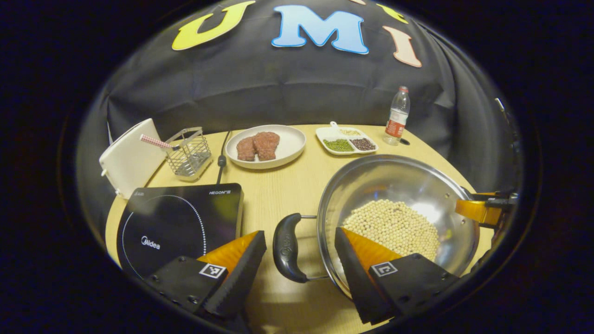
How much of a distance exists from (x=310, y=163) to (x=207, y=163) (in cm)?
26.4

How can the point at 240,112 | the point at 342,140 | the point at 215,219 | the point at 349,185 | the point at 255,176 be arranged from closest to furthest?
1. the point at 215,219
2. the point at 349,185
3. the point at 255,176
4. the point at 342,140
5. the point at 240,112

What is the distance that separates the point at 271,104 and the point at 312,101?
5.64 inches

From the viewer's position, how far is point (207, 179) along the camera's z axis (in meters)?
0.304

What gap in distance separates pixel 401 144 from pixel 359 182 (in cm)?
33.7

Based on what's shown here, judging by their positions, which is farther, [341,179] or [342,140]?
[342,140]

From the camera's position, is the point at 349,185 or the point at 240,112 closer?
the point at 349,185

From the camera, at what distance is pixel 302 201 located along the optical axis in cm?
25.4

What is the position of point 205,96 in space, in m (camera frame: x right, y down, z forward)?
(-0.323, -0.294, 0.396)

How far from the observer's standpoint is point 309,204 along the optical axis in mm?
248

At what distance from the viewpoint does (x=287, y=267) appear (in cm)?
10.0

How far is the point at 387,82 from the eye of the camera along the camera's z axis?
0.405 m

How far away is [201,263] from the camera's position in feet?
0.218

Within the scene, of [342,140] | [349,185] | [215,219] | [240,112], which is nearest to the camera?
[215,219]

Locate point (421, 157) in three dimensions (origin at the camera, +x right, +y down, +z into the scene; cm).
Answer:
(38.6, -4.2, 33.7)

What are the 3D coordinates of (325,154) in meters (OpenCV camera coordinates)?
(0.072, -0.042, 0.368)

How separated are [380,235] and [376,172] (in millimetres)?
111

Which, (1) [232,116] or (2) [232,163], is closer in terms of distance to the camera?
(2) [232,163]

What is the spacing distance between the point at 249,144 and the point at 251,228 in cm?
26.5

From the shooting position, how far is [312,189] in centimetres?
27.7

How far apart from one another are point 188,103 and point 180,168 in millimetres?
313

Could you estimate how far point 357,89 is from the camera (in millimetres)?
439

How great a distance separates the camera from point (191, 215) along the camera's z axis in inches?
6.46
